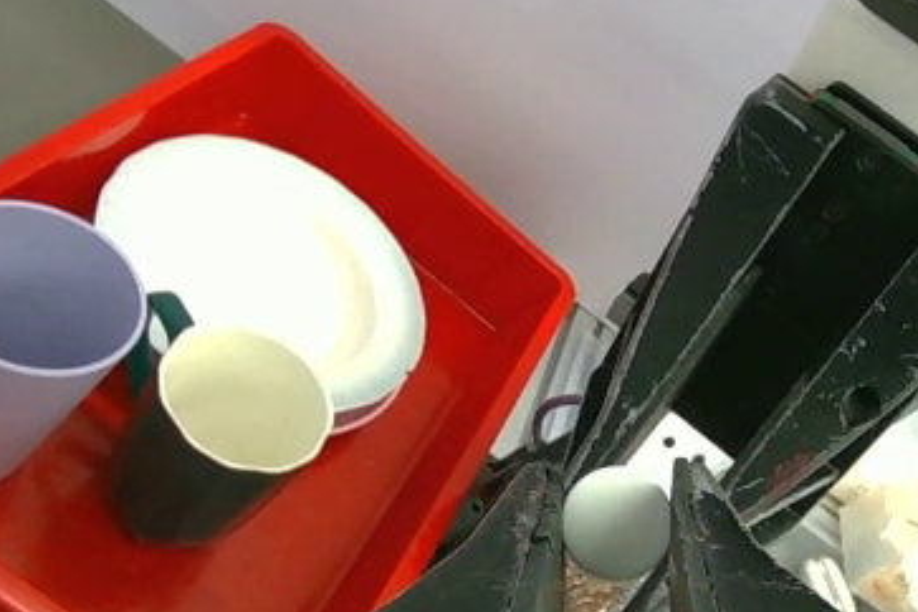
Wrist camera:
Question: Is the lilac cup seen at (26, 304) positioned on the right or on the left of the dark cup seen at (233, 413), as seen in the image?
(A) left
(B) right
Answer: A

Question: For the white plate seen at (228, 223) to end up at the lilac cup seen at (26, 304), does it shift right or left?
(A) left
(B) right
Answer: A

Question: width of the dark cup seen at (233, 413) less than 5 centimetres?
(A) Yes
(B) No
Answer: B

